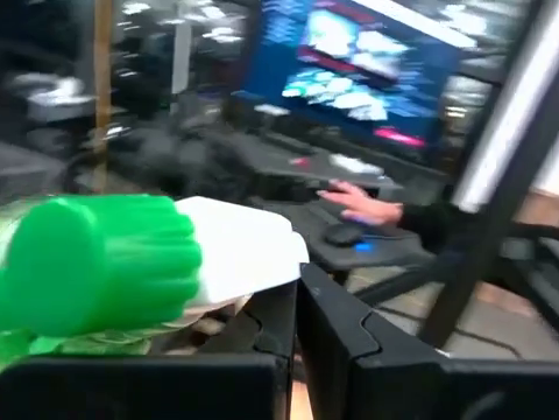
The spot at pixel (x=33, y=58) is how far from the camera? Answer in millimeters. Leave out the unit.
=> 3058
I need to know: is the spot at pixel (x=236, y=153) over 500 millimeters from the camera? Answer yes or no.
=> Yes
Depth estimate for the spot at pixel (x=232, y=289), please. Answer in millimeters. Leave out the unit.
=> 78
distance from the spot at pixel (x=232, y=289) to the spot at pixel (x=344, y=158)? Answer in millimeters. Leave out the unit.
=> 1295
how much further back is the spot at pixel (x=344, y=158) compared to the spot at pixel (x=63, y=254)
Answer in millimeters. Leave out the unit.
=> 1272
